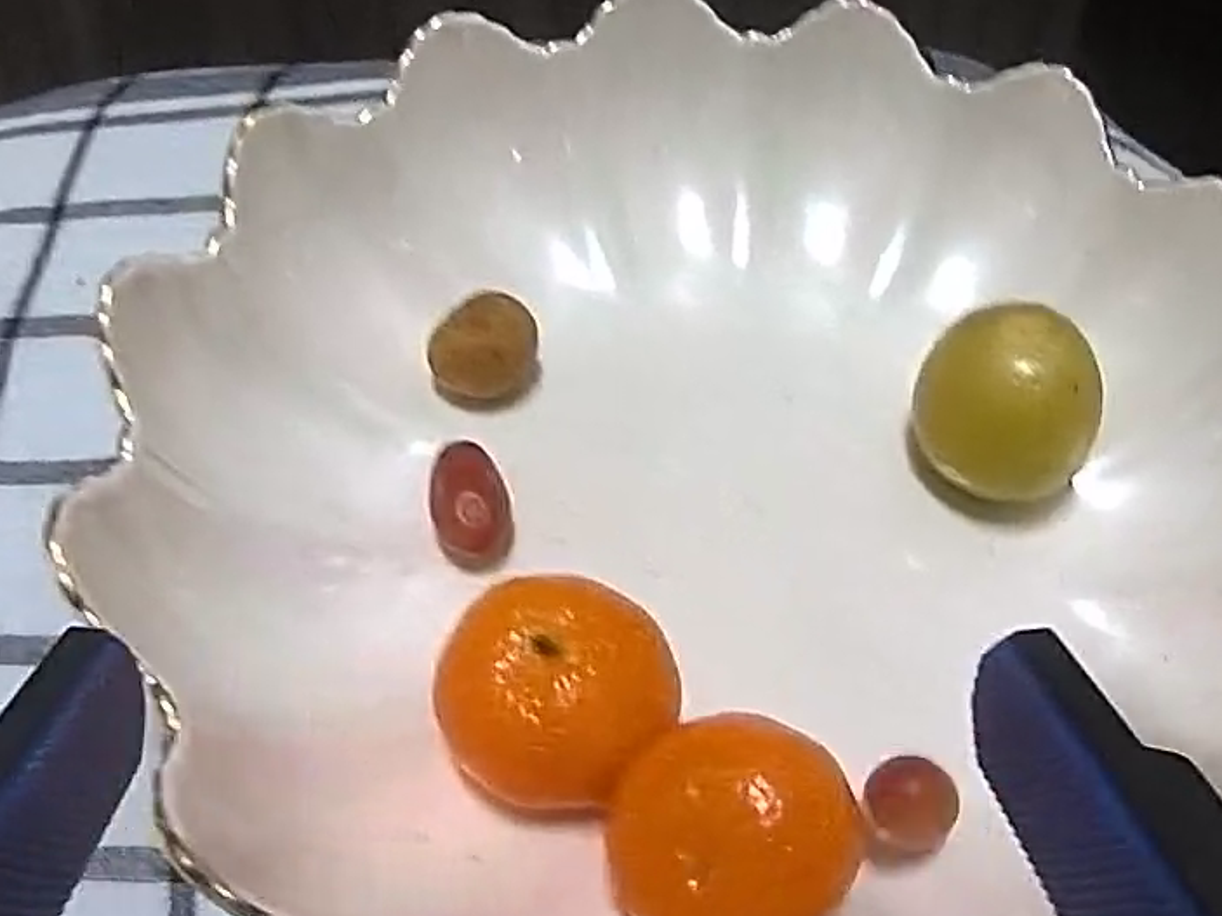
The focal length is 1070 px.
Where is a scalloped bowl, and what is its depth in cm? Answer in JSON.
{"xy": [1181, 272], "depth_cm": 24.7}
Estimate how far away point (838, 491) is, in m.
0.255
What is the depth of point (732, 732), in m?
0.169
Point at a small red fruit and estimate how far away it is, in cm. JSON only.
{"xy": [909, 802], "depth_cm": 18.2}
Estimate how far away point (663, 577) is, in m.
0.239
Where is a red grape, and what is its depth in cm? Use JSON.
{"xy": [473, 501], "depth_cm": 23.4}
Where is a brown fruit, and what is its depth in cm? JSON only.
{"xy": [482, 346], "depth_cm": 26.1}
